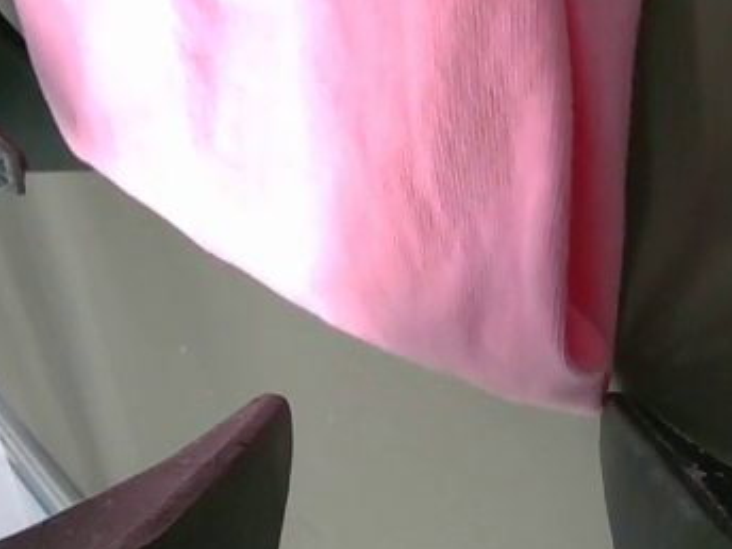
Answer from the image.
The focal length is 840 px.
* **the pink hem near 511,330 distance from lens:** 12.3 cm
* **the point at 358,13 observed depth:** 12.3 cm
